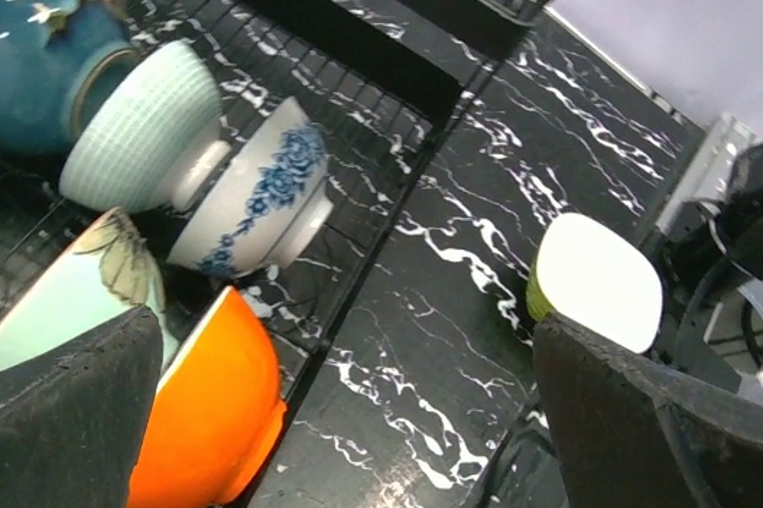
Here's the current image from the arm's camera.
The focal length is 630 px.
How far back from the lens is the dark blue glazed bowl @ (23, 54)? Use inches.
Roughly 12.0 in.

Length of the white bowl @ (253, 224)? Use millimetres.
97 mm.

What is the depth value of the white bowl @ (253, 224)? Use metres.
Depth: 0.317 m.

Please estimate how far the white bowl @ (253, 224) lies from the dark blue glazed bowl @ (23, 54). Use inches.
That's roughly 5.5 in.

